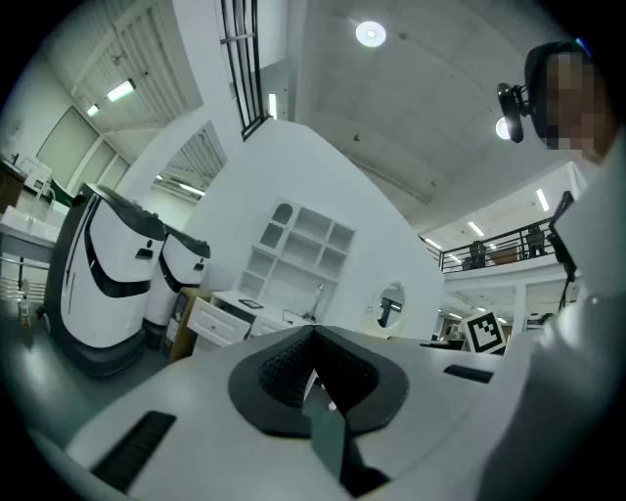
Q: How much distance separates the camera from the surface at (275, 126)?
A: 2.13 m
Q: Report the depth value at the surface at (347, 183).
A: 1.99 m
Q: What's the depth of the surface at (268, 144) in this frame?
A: 2.01 m
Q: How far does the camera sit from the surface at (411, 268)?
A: 1.85 m
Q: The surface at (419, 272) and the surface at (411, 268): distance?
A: 0.16 m
